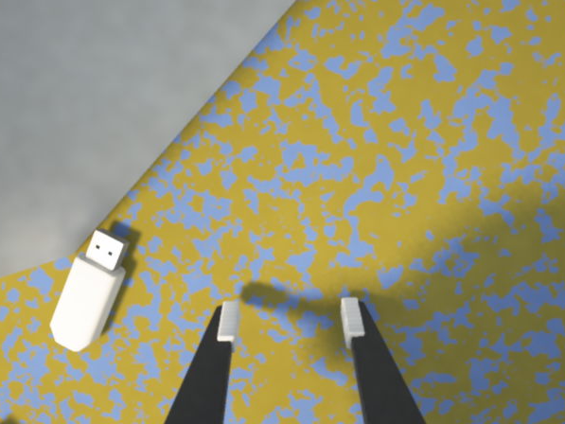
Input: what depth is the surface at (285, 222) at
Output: Roughly 13.9 cm.
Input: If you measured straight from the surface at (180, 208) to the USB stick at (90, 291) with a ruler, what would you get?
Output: Roughly 4.5 cm.
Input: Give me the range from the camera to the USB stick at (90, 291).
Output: Roughly 14.4 cm.
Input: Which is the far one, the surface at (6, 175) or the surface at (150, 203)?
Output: The surface at (150, 203).
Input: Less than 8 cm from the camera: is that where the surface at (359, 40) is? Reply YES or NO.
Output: NO.
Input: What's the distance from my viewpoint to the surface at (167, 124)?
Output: Roughly 12.8 cm.
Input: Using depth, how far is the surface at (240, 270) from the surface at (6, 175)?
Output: Roughly 7.9 cm.
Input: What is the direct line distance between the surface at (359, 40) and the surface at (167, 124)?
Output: Roughly 7.0 cm.
